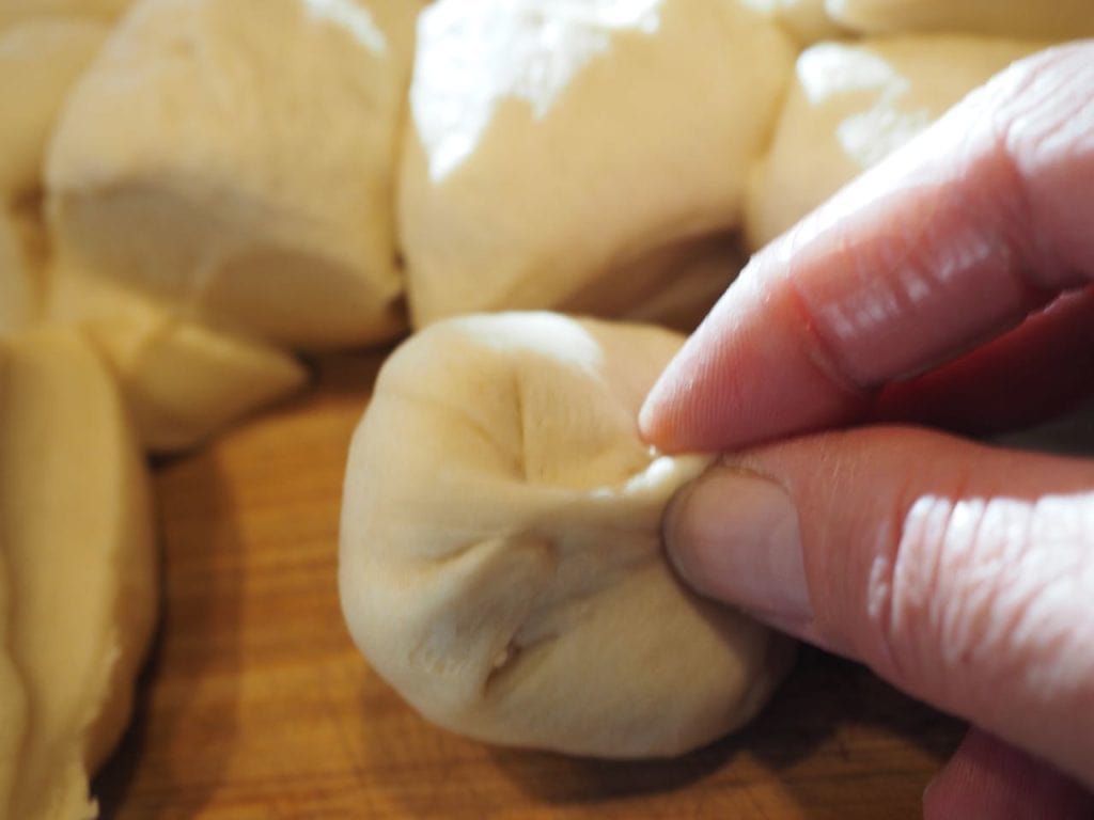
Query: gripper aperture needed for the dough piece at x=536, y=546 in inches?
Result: 2.0in
